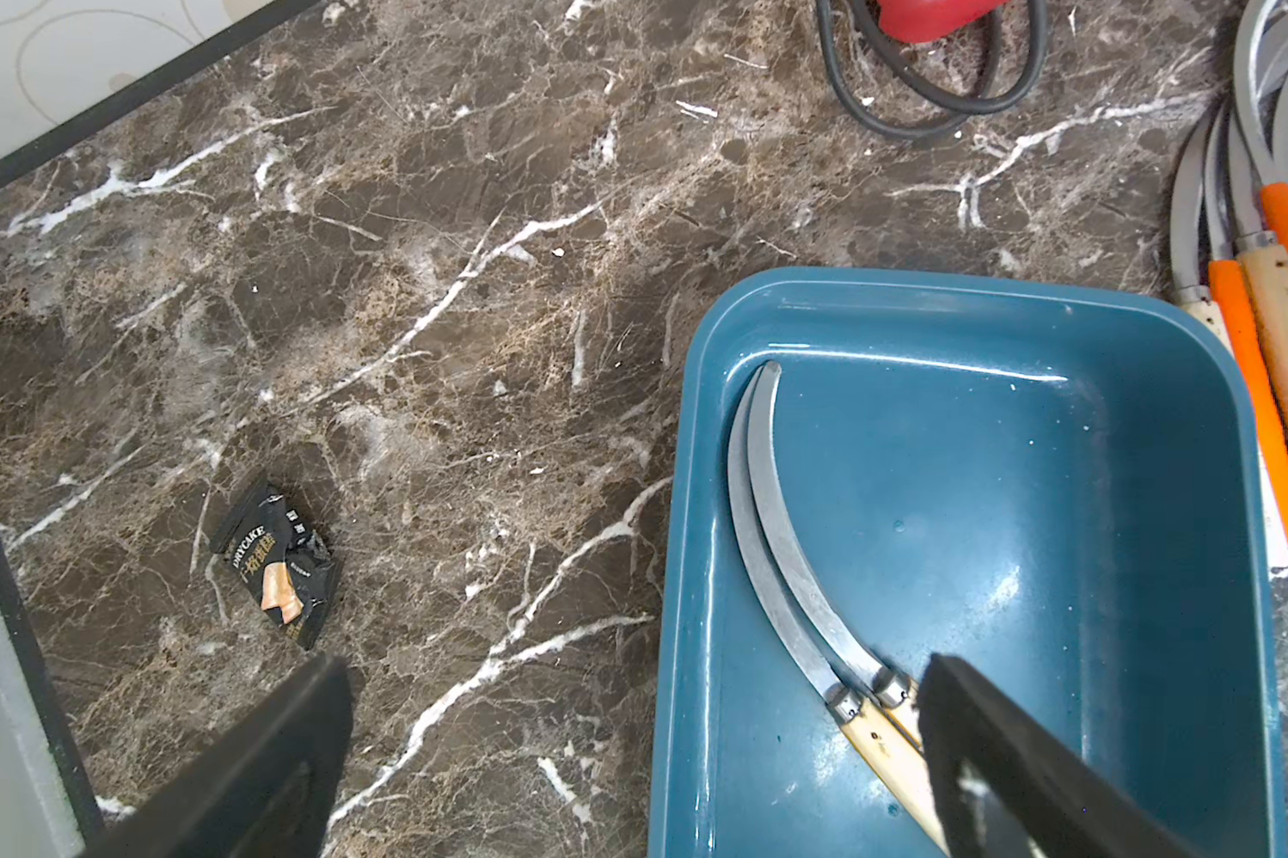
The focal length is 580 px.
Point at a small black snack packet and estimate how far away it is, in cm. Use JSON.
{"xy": [268, 543], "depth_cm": 30.4}
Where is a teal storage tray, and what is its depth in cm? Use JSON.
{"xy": [1019, 436], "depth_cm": 31.6}
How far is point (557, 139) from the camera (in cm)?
35.6
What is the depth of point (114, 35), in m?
0.367
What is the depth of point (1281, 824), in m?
0.226
